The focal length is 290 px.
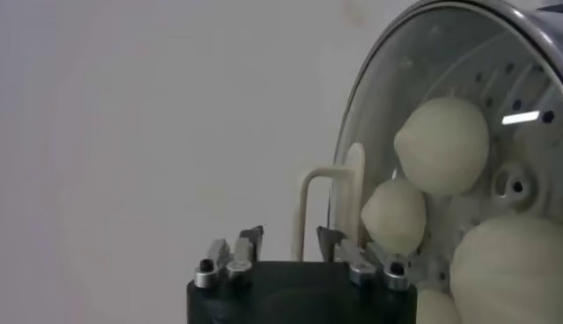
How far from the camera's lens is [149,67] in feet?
1.73

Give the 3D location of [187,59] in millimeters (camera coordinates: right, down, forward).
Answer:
(-176, -191, 532)

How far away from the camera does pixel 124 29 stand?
522mm

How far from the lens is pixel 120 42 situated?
1.714ft

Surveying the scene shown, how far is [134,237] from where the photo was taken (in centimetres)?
53.2

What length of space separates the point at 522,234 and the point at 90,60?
0.64m

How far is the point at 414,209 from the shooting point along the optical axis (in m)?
0.24

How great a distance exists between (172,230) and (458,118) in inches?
19.45

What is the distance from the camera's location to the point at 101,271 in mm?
526

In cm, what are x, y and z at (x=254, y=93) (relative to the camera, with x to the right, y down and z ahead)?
(-5.3, -13.1, 54.7)

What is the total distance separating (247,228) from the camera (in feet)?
1.80

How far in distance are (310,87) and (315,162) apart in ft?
0.47

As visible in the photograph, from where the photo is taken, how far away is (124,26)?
1.714 ft

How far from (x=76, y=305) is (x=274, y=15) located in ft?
2.12

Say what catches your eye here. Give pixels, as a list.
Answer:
- round clear glass cover (388, 114)
